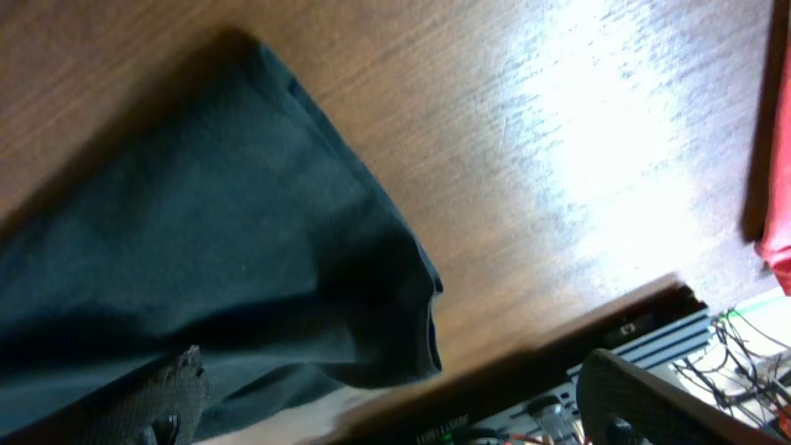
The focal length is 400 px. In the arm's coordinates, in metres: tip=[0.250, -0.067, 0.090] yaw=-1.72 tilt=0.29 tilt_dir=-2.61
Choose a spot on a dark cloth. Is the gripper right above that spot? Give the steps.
Dark cloth: pixel (229, 246)
Spot straight below the gripper: (351, 167)
Gap right in the picture ≈ -0.057 m
Gap up in the picture ≈ -0.033 m
Picture right, in the arm's axes = (cos(yaw), sin(yaw)) = (cos(-1.72), sin(-1.72)) = (-0.149, -0.989)
Picture up, in the arm's axes = (-sin(yaw), cos(yaw)) = (0.989, -0.149)
Move = gap right × picture right + gap up × picture up = -0.057 × (-0.149, -0.989) + (-0.033) × (0.989, -0.149) = (-0.024, 0.061) m
Goal = tip + move = (0.250, -0.067) + (-0.024, 0.061) = (0.226, -0.006) m
Length of the move = √((-0.024)² + 0.061²) = 0.066 m
Lined up (within 0.02 m)? 0.066 ≥ 0.02, so no
